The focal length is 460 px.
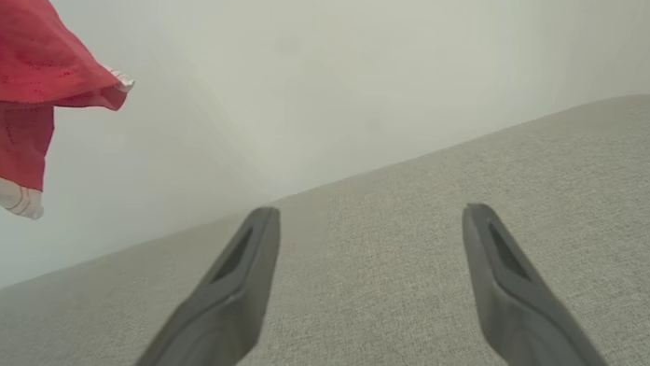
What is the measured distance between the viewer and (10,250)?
692 mm

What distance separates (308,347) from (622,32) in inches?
22.37

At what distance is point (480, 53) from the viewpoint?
0.57 meters

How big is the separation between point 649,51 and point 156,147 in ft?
2.17

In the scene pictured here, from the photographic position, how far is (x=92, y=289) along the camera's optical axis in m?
0.42

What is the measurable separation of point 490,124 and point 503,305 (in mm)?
565

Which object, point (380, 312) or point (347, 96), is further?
point (347, 96)

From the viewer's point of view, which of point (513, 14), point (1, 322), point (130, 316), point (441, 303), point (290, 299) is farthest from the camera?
point (513, 14)

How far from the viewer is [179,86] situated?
0.60 m

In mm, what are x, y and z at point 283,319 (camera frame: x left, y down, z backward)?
(25, 85, -287)

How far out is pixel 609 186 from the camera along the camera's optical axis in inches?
11.82

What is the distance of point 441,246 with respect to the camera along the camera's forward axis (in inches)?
11.75

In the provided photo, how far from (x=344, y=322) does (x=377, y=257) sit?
0.06m

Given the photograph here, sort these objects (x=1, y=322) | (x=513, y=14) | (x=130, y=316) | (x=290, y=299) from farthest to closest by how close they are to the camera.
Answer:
(x=513, y=14) > (x=1, y=322) > (x=130, y=316) > (x=290, y=299)

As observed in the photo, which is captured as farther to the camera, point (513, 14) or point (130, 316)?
point (513, 14)

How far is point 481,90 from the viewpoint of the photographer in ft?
1.93

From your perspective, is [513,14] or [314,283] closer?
[314,283]

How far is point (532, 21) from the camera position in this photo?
0.55 metres

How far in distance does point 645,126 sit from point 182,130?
1.725 feet

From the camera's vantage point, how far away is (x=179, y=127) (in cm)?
62.1

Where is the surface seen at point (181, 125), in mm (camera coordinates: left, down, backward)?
(180, -73, -620)

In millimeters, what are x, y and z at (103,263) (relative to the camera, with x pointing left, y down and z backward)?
(212, 79, -471)

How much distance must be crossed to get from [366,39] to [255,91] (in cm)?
15.3
